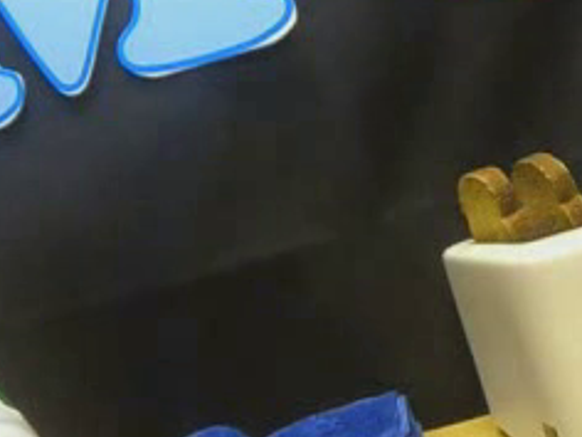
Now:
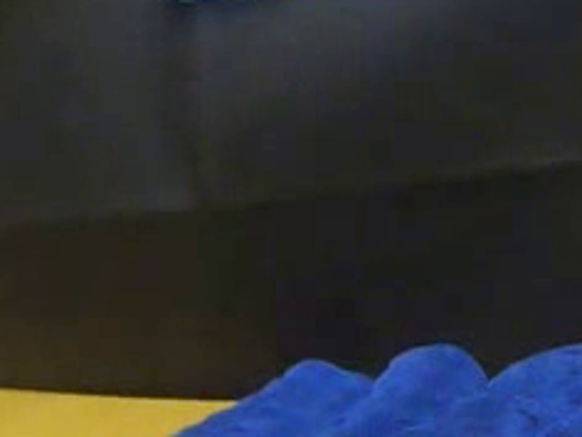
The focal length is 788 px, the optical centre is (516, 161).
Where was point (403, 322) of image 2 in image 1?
[185, 411]
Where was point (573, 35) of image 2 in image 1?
[277, 127]
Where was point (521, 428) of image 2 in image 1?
out of view
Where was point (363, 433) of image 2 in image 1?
out of view
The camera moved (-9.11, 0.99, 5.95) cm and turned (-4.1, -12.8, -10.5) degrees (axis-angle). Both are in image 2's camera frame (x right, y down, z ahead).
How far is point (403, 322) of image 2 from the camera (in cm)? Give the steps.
Same point in image 1: (185, 411)
Lens distortion: too large to triangulate
Depth ≈ 63.5 cm
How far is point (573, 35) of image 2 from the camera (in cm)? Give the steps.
Same point in image 1: (277, 127)
Lens distortion: too large to triangulate
Depth ≈ 64.2 cm
